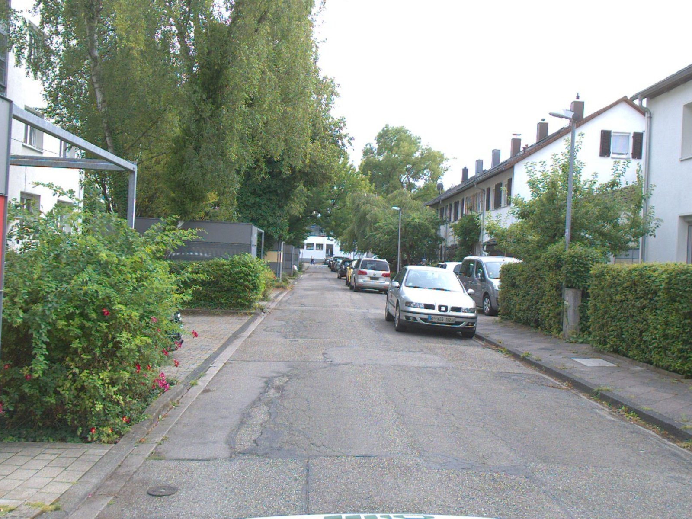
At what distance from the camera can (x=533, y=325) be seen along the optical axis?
55.7ft

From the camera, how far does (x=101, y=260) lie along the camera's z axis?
6.18 m

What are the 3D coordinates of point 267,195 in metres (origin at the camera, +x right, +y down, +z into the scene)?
(-3.77, -2.94, 33.57)

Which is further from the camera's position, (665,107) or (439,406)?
(665,107)

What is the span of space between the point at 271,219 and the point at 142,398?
26.3m

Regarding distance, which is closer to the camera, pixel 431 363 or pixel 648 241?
pixel 431 363

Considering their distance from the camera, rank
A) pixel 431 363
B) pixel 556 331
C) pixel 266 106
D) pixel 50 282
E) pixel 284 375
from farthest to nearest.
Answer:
pixel 266 106
pixel 556 331
pixel 431 363
pixel 284 375
pixel 50 282

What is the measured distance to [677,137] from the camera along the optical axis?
1781cm

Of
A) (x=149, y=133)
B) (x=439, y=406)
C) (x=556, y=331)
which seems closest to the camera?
(x=439, y=406)

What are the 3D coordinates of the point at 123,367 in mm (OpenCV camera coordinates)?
(-1887, 869, 5908)

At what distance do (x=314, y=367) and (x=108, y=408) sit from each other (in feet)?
14.0

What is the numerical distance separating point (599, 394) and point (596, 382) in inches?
15.4

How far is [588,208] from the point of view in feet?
58.9

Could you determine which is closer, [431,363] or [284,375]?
[284,375]

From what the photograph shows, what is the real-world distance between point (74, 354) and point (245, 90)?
11291 mm

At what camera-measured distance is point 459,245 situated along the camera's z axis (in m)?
41.6

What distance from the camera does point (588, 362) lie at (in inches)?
440

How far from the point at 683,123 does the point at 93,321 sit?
1626 centimetres

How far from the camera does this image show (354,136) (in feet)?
116

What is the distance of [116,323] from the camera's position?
5.87 meters

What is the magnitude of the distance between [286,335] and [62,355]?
26.8 ft

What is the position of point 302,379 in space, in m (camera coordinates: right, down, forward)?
(-0.55, 1.44, 8.78)

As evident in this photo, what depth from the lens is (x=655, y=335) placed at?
10.7m
